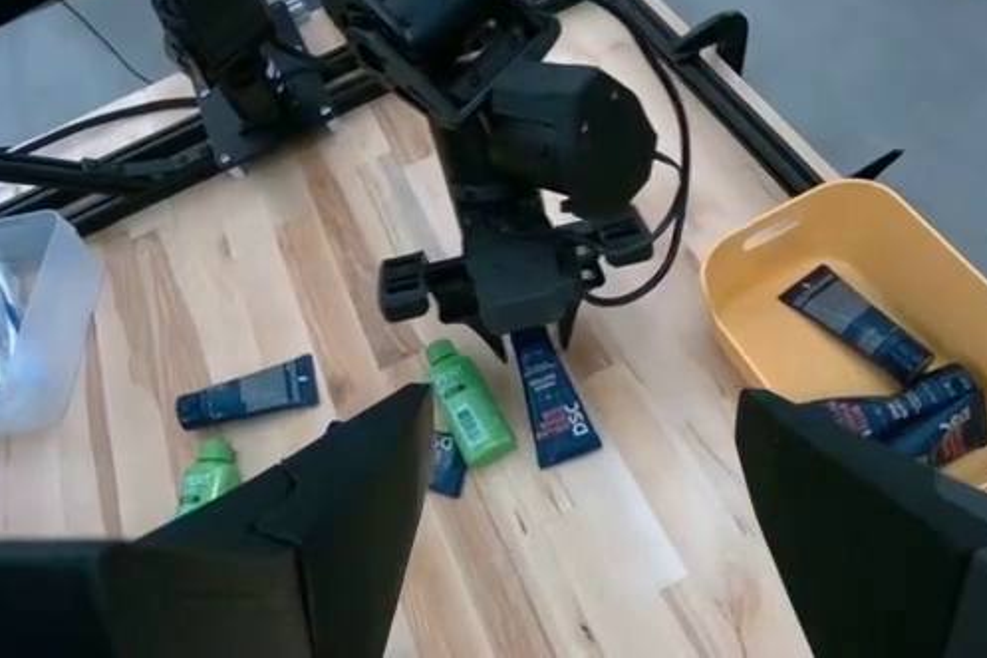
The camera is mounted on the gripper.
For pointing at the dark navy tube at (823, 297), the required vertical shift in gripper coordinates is down.
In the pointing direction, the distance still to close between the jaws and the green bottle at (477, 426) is 29.4 centimeters.
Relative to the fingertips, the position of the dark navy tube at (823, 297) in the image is higher.
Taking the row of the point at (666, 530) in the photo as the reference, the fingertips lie above it.
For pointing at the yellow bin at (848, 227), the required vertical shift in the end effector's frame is down.
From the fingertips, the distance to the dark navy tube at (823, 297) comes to 41.0 centimeters.
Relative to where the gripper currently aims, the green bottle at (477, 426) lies 4.5 centimeters left and 18.2 centimeters down.
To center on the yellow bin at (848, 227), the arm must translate right.
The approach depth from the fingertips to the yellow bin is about 35.2 centimeters.
